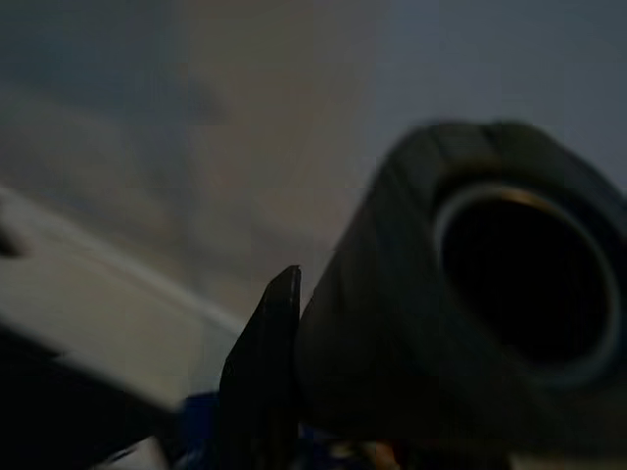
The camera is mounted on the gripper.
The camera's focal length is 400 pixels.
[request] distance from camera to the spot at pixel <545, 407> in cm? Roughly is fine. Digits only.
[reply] 6
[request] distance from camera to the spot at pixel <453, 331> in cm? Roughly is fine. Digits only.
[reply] 7
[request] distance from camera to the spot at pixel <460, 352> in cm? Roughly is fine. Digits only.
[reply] 7
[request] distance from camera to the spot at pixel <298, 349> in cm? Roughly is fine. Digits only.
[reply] 7
